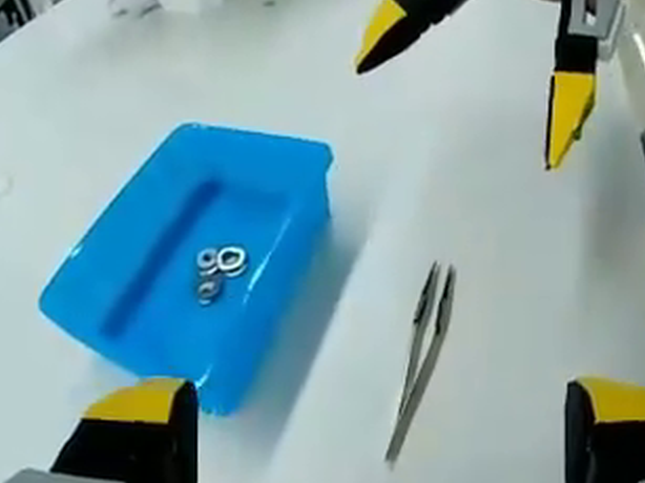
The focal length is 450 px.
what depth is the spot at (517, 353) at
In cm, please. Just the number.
21.8
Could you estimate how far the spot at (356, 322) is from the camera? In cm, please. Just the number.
24.7
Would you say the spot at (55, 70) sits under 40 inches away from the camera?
yep
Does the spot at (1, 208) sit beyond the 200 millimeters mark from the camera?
yep
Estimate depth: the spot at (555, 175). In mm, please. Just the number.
296
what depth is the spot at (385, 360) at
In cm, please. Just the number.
23.0
